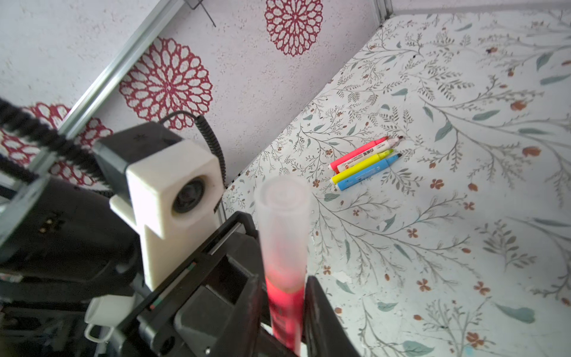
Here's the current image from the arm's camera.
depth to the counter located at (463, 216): 26 cm
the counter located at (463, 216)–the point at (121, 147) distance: 36 cm
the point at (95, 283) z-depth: 14 cm
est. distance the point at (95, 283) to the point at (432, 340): 33 cm
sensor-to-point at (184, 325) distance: 10 cm
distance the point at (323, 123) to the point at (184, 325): 48 cm
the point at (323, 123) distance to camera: 51 cm
